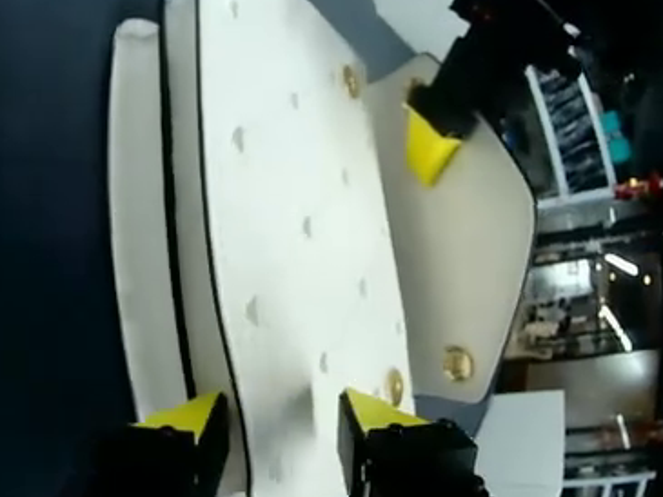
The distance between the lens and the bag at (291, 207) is 12.4 cm.
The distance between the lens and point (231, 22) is 10.9 cm.
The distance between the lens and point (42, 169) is 9.9 cm.
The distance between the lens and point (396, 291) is 19.0 cm.
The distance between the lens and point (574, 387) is 350.1 cm.
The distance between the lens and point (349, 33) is 33.0 cm.
